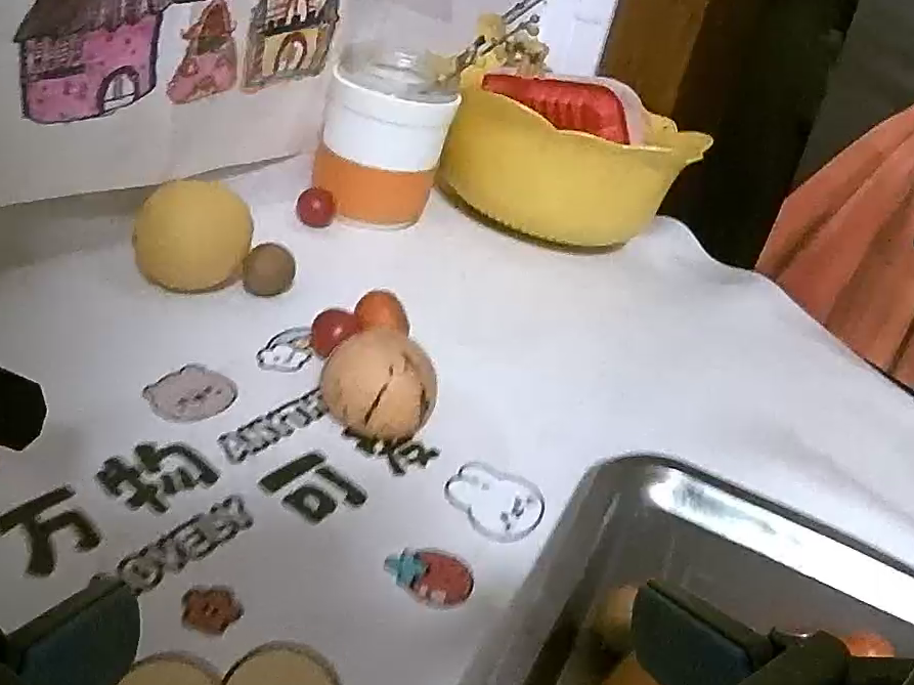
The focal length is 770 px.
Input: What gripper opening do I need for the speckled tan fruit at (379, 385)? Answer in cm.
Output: 4.7 cm.
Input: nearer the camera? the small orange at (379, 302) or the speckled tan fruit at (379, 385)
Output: The speckled tan fruit.
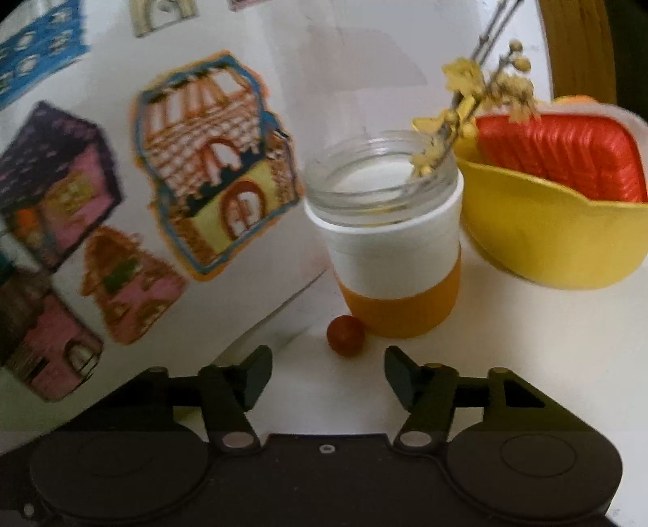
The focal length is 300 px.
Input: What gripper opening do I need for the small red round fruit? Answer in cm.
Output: 2.5 cm.
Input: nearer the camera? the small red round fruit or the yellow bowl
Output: The yellow bowl.
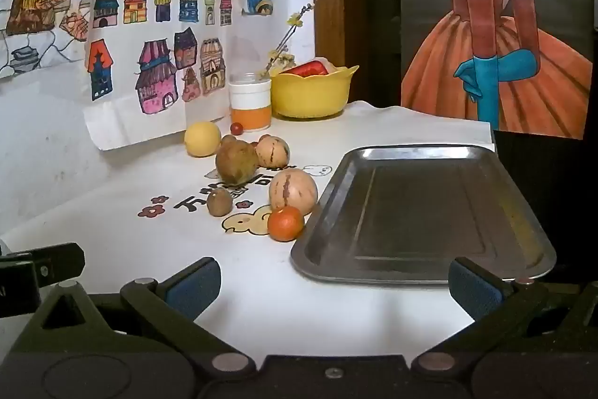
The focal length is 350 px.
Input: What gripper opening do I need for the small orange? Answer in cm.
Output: 3.2 cm.
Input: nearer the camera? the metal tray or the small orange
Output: The small orange.
